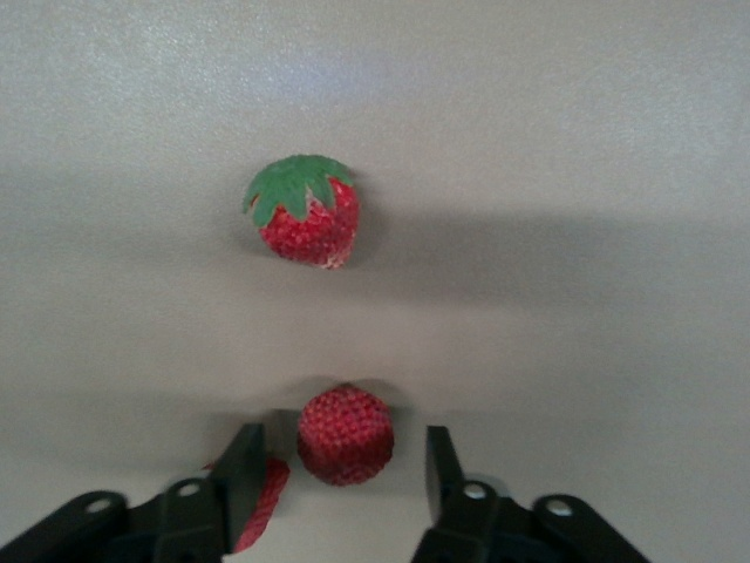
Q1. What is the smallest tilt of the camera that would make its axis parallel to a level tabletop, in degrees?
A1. 75 degrees

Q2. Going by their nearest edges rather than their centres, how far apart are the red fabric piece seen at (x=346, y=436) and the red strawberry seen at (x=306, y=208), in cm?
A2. 4 cm

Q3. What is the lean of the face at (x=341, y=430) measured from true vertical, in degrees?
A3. 62 degrees

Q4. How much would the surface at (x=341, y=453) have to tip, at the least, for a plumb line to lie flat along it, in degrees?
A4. 83 degrees

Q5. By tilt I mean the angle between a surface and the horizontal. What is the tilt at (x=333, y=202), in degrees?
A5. 46 degrees

